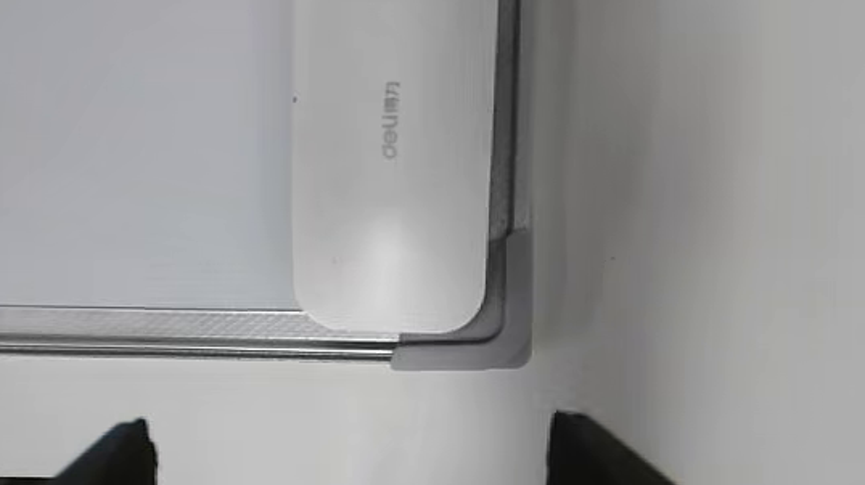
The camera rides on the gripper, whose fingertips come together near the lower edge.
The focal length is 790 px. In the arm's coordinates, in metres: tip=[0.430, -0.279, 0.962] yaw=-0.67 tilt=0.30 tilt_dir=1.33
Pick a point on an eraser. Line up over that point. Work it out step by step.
Eraser: at (391, 143)
Going straight down, the gripper lands at: (393, 318)
Error right in the image: about -0.001 m
Error up in the image: about 0.056 m
Image right, in the arm's axes = (cos(yaw), sin(yaw)) = (cos(-0.67), sin(-0.67)) = (0.784, -0.621)
Image up, in the arm's axes = (-sin(yaw), cos(yaw)) = (0.621, 0.784)
Move = error right * image right + error up * image up = -0.001 * (0.784, -0.621) + 0.056 * (0.621, 0.784) = (0.034, 0.045) m
Goal = tip + move = (0.430, -0.279) + (0.034, 0.045) = (0.464, -0.234) m
Length of the move = sqrt(0.034^2 + 0.045^2) = 0.056 m
Lined up before moving (within 0.02 m)? 0.056 >= 0.02, so no
